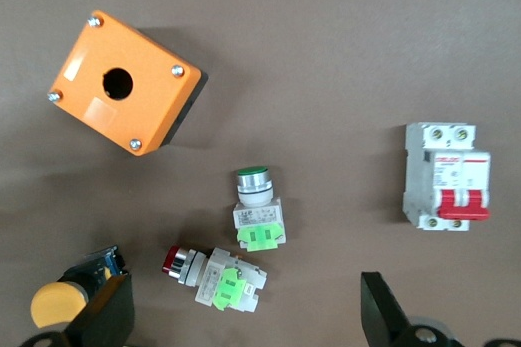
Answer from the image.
Prompt: Sweeping sideways from the photo's centre, which direction gets you to the box seen at (123, 81) before you hit the edge, left or right?
Response: left

Prompt: If the circuit breaker were slid sideways to the nearer side edge of the photo, which edge would it reach, right or left?
Response: right

Prompt: Hooking the circuit breaker and towing it leftward across the picture would take it which way, away from the centre or toward the centre?
Response: toward the centre

